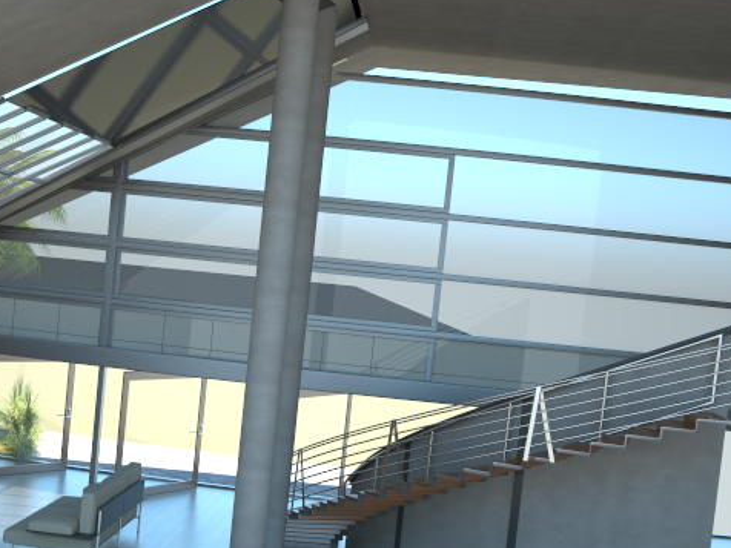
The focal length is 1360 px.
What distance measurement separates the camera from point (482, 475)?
14.7 meters

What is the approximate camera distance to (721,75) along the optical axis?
796 inches

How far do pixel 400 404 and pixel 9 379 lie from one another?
21.0m

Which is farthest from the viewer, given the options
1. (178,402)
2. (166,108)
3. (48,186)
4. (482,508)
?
(178,402)

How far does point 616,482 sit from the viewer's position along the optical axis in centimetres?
1543

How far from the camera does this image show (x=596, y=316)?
20.7 meters

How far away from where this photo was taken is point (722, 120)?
2098 cm

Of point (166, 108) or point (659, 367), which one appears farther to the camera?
point (166, 108)

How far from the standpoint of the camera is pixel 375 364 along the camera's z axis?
20.5 meters

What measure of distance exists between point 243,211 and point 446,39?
3976 mm

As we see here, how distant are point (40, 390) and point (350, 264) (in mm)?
5674

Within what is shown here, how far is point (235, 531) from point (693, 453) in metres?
5.18

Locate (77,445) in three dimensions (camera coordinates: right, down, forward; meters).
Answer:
(-5.40, 3.22, 25.16)

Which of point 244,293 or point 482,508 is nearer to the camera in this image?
point 482,508

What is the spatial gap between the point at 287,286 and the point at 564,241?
7.45 m

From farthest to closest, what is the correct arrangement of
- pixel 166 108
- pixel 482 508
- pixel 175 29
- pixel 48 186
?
1. pixel 48 186
2. pixel 166 108
3. pixel 482 508
4. pixel 175 29

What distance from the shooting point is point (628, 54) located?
19143 mm

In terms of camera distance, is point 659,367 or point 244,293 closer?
point 659,367

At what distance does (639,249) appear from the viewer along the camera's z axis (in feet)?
68.2

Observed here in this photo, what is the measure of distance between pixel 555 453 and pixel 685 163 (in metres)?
7.38

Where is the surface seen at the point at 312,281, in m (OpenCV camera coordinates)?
(-0.80, 0.12, 20.53)

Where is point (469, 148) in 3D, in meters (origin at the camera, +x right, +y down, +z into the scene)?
(1.53, -1.86, 20.58)

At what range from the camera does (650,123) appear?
68.4 feet
